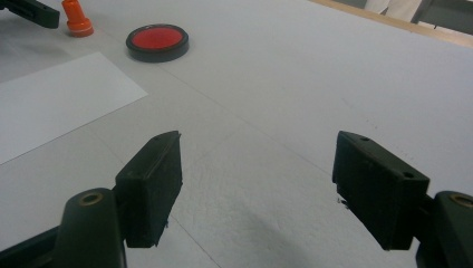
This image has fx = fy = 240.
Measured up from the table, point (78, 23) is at 16 mm.
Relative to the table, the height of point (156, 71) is 0 mm.
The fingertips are 52 mm off the table.
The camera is 138 mm above the table.
